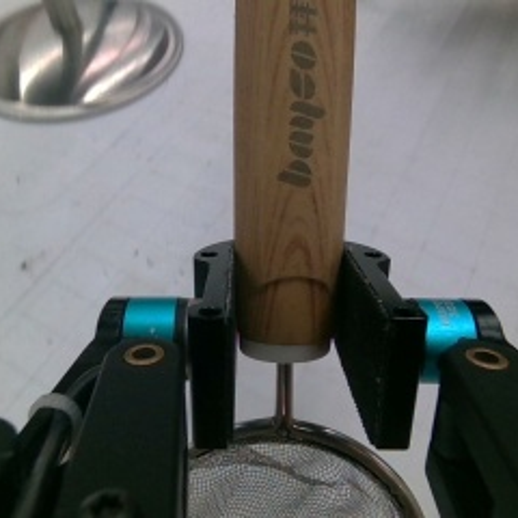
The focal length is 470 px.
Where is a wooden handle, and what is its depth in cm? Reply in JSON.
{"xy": [294, 33], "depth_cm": 7.8}
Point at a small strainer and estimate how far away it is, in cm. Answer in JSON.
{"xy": [294, 469], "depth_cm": 9.5}
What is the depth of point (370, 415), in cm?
7.4
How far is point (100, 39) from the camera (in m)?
0.314
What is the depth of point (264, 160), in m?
0.082
